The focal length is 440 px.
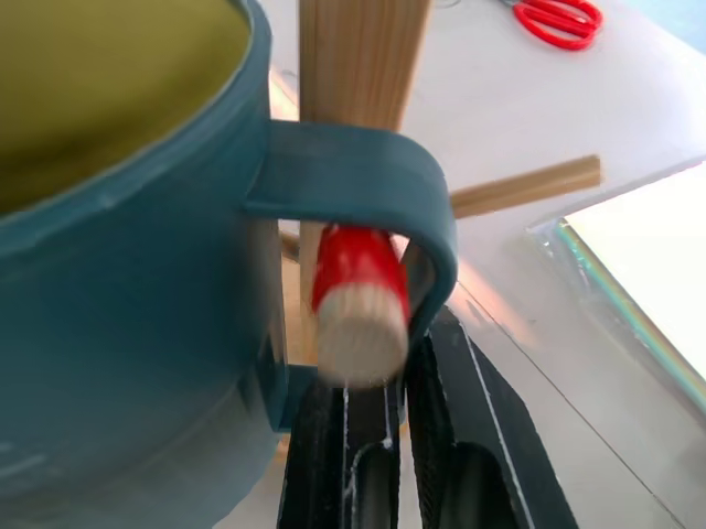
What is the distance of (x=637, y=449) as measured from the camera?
8.81 inches

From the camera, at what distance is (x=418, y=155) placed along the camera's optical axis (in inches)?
2.62

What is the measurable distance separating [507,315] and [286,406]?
181mm

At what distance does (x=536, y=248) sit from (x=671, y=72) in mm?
263

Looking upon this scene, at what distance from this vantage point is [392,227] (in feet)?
0.190

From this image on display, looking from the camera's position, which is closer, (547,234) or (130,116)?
(130,116)

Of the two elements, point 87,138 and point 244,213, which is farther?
point 87,138

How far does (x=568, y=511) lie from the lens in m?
0.056

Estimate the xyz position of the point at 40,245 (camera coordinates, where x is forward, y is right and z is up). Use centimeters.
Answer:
(4.4, -3.2, 0.2)

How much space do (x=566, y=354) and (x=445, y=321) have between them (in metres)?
0.201

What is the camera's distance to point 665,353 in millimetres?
243

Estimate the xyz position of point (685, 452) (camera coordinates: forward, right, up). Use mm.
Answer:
(224, 176, -98)

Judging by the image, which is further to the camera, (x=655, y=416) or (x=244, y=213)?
(x=655, y=416)

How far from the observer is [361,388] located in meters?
0.065

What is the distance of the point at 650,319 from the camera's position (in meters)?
0.251

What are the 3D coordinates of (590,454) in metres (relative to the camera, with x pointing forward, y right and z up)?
(0.222, 0.125, -0.098)

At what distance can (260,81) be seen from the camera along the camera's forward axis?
0.181ft

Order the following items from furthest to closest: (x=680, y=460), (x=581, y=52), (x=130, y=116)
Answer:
(x=581, y=52) → (x=680, y=460) → (x=130, y=116)

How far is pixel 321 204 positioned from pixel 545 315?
233mm

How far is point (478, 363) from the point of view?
70 millimetres

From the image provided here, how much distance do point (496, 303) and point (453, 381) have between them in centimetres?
20.3

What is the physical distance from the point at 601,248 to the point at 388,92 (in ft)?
0.800

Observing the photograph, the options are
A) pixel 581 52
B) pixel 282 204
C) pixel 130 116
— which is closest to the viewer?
pixel 282 204
